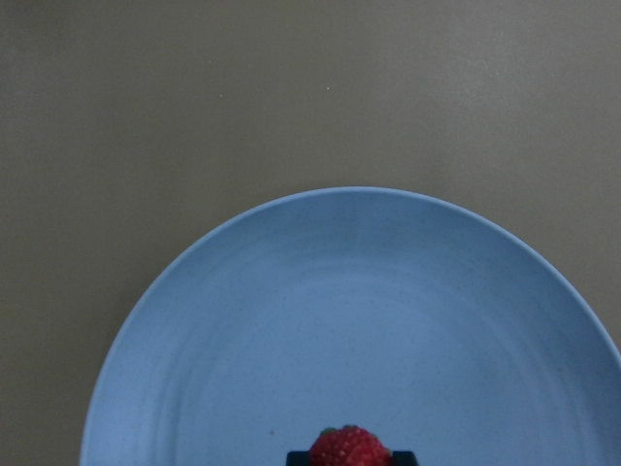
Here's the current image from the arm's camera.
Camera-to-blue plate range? Looking through the camera, the blue plate is about 211 mm away.
